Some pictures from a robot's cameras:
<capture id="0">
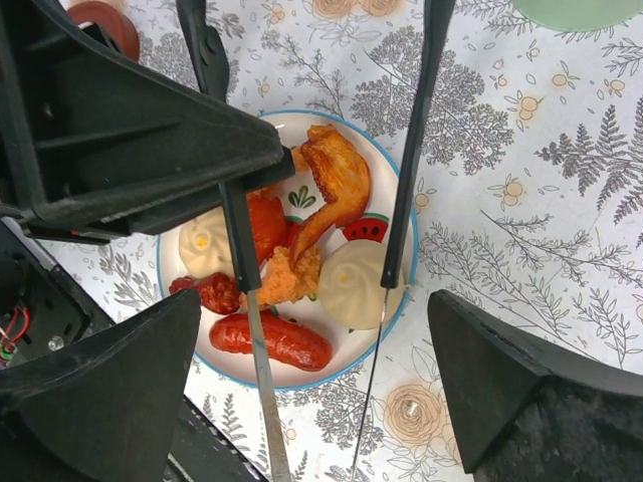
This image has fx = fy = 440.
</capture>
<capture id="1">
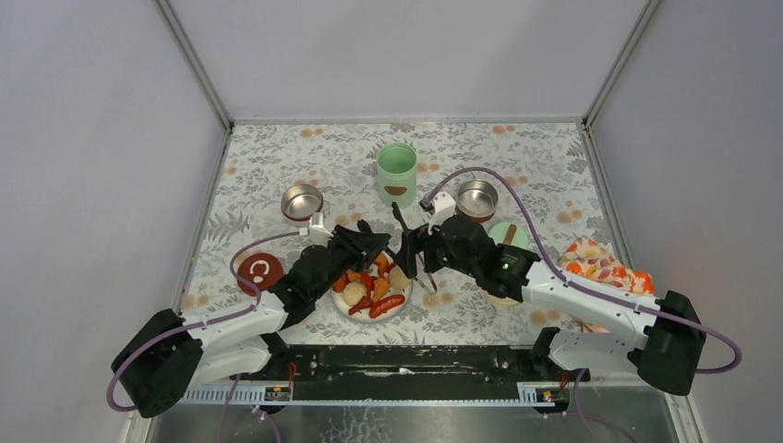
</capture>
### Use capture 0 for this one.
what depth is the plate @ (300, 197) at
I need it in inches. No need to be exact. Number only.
13

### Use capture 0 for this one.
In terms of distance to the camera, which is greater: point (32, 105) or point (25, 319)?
point (25, 319)

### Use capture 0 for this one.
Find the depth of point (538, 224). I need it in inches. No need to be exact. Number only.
11

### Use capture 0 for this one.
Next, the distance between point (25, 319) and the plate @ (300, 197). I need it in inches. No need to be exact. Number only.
11

